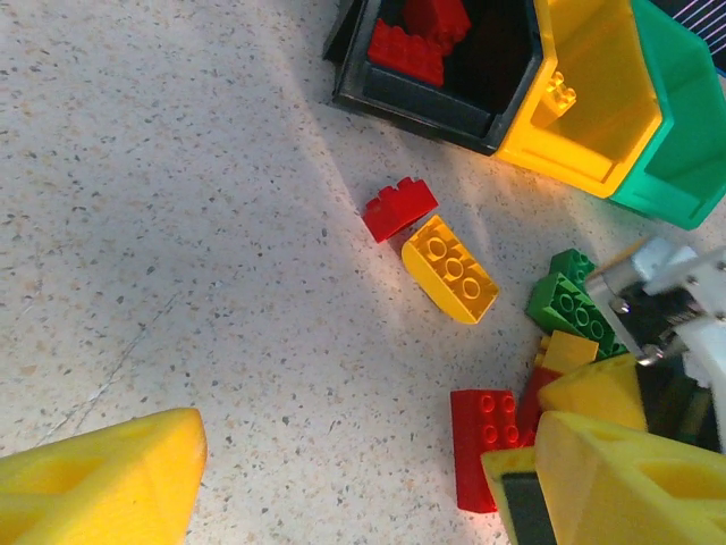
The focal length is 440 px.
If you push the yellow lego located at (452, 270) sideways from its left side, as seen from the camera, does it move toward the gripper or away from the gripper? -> away from the gripper
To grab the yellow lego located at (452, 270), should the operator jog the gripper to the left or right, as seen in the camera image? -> right
